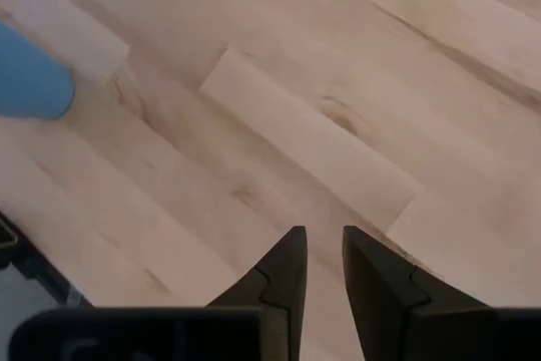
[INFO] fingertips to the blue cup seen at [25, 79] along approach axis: 17 cm
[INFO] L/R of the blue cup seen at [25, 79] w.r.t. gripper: left
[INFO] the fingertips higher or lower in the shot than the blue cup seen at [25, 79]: lower
